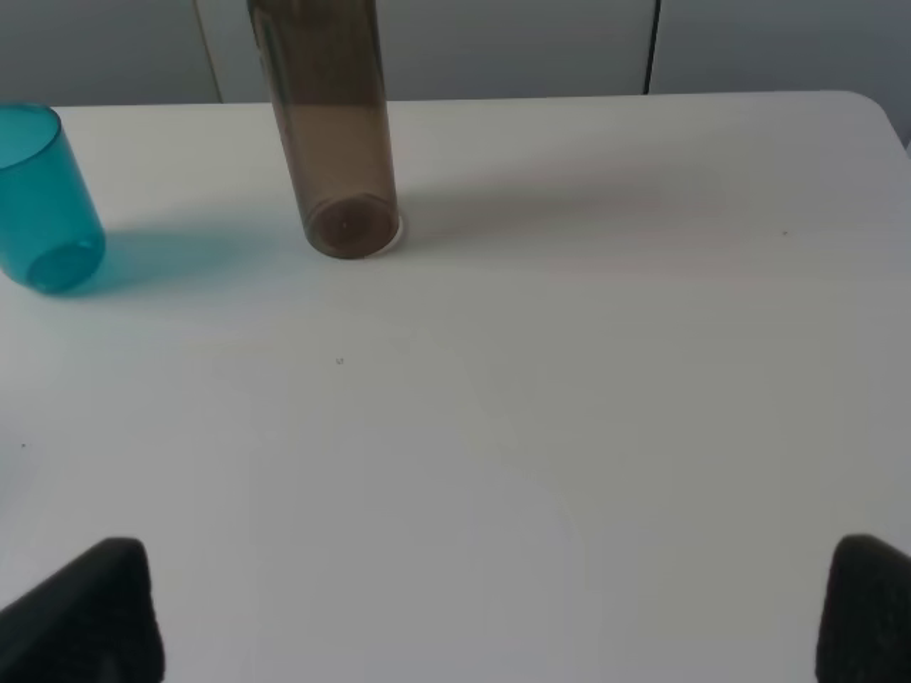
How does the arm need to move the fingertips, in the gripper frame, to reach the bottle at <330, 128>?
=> left 0.051 m, up 0.012 m and forward 0.298 m
